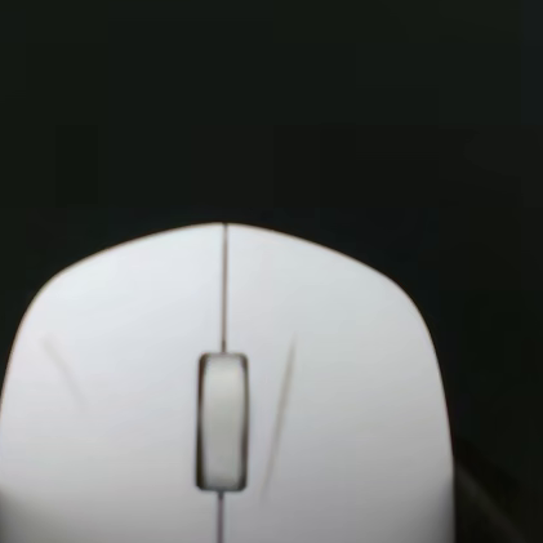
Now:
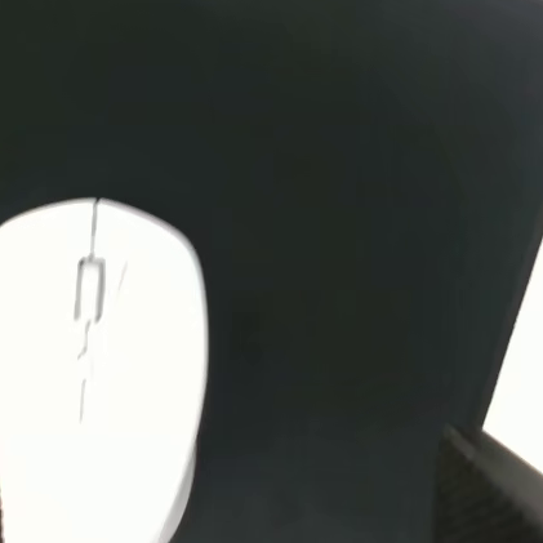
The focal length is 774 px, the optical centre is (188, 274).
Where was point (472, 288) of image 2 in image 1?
out of view
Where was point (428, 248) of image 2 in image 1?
out of view
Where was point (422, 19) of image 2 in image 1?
out of view
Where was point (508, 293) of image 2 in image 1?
out of view
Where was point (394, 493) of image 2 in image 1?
out of view
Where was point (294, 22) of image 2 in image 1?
out of view
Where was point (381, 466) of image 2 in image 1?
out of view
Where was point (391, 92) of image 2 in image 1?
out of view
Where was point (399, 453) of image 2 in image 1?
out of view
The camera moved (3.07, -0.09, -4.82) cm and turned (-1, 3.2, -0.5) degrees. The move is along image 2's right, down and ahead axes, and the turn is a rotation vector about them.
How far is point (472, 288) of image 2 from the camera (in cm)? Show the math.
Match in image 1: out of view, so can't triangulate
Depth ≈ 22.2 cm
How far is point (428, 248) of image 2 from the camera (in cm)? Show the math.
Match in image 1: out of view, so can't triangulate
Depth ≈ 22.0 cm
